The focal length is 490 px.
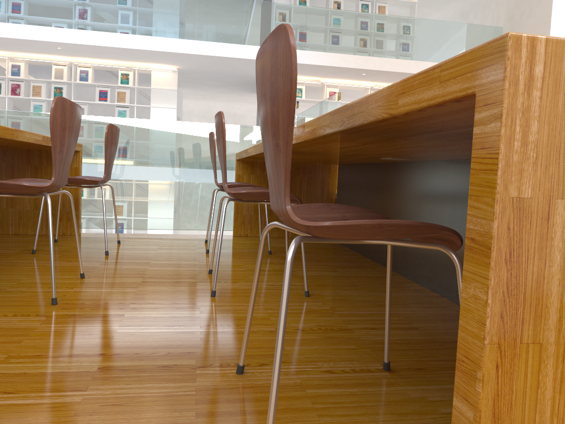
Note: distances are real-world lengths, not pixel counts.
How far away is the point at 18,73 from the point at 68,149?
26.5 ft

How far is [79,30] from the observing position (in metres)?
7.57

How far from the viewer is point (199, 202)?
355 centimetres

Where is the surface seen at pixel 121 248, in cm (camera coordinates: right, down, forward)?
(-93, 21, 283)

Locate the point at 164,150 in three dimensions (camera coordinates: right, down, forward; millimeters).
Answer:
(-836, -435, 3456)

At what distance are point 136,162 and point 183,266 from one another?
4.37ft

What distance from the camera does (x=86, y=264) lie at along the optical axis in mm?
2321

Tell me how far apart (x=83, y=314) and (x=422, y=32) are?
8.49 metres

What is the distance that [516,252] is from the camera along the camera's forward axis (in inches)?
18.5

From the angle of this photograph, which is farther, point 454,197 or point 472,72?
point 454,197

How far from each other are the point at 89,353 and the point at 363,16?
8.32 metres

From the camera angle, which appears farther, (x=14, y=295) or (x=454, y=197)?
(x=454, y=197)

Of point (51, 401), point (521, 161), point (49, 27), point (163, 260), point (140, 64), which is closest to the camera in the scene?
point (521, 161)

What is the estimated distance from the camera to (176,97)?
9.05m

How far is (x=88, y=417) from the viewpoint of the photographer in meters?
0.91

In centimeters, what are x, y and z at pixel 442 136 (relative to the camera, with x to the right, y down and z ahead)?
(32, -15, 98)

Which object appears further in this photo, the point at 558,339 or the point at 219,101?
the point at 219,101

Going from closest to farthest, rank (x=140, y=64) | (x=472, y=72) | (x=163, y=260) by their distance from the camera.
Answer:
(x=472, y=72) < (x=163, y=260) < (x=140, y=64)

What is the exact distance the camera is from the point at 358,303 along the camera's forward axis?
72.0 inches

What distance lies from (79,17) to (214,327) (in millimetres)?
7645

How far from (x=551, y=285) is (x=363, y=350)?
904mm

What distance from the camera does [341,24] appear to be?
8364 millimetres

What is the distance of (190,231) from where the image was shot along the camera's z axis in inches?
528
